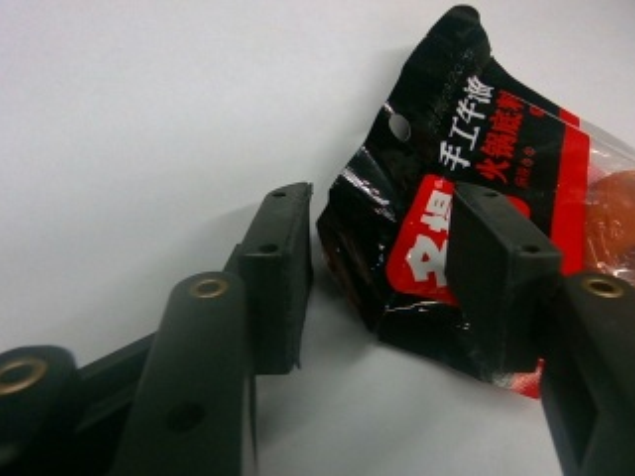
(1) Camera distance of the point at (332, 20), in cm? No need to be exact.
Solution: 16 cm.
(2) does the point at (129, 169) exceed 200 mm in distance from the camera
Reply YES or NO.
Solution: NO.
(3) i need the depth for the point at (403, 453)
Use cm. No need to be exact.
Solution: 9 cm.
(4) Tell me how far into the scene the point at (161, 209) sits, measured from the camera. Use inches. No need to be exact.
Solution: 4 in.
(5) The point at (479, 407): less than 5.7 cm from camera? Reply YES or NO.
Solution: NO.
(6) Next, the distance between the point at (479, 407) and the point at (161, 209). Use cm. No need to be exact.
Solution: 9 cm.
